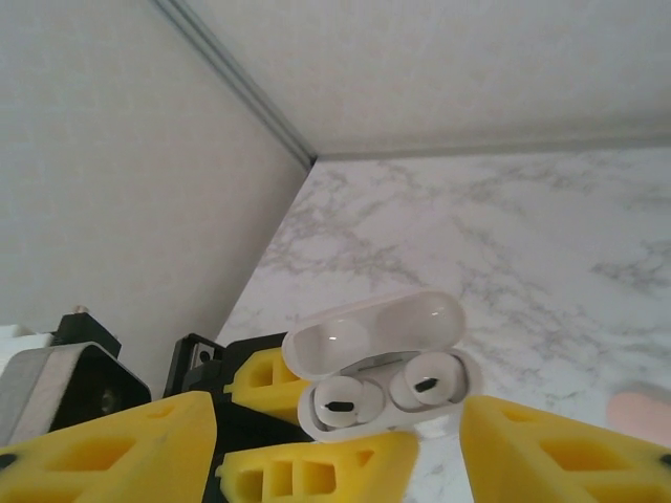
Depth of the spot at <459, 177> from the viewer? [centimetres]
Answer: 62.5 centimetres
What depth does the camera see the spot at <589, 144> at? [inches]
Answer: 20.9 inches
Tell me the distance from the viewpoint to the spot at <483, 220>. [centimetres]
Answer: 56.0 centimetres
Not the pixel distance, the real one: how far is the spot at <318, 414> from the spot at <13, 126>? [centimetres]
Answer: 63.8 centimetres
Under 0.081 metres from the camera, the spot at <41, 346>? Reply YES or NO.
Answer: NO
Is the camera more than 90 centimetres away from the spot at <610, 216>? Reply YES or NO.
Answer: NO
